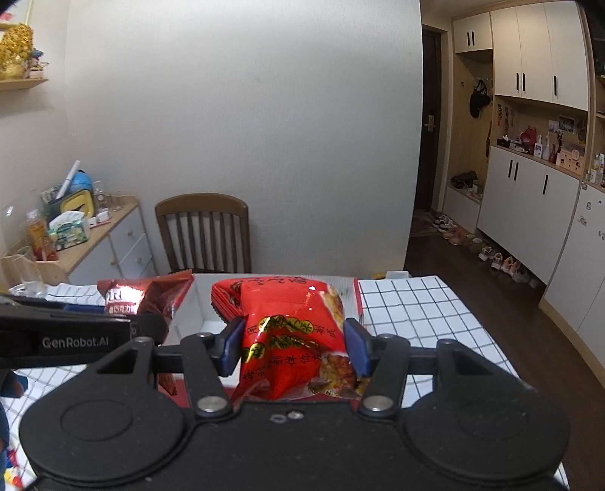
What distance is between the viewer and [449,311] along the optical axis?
498 millimetres

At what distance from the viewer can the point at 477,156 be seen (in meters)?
2.334

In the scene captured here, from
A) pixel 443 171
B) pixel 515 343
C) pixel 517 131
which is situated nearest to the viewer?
pixel 515 343

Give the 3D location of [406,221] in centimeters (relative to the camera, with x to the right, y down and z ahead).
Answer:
(52.1, -17.2, 126.3)

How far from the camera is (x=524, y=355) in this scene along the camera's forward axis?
3.738 feet

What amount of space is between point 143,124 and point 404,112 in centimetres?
108.9

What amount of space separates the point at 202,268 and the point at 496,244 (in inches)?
90.59

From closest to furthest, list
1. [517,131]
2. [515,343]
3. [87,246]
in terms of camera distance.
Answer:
[87,246] < [515,343] < [517,131]

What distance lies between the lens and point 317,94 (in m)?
0.962

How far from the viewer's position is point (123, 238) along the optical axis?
3.107 feet

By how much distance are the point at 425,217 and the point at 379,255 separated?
171.2 cm

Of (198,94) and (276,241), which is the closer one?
(198,94)

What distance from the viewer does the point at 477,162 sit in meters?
2.367

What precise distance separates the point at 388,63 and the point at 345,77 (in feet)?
0.677

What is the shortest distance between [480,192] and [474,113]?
2.846ft

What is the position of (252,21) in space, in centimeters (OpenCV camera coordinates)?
(-17.1, -90.0, 78.4)

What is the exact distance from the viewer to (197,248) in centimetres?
121.2

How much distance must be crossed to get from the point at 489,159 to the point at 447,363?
252.7cm

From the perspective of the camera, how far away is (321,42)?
0.850m

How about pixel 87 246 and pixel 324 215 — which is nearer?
pixel 87 246

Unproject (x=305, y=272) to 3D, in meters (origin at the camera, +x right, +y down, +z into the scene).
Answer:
(0.039, 0.075, 1.350)

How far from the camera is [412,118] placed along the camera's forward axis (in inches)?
40.22

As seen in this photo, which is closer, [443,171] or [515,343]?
[515,343]
